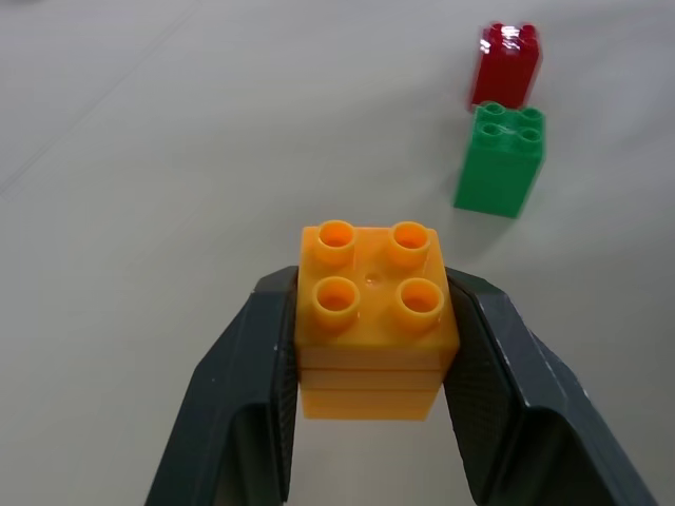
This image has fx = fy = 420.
Longest visible extent of the green cube at <504, 153>, in cm? Leave out the unit. -> 5.2
Quick check: width of the green cube at <504, 153>, in cm? Leave out the unit. -> 3.3
How far away does the red cube at <509, 57> sit from the point where this was shot, in cm? Leave out the unit. -> 24.7
Distance of the green cube at <504, 153> from the lens, in cm? Leave out the unit. -> 18.8
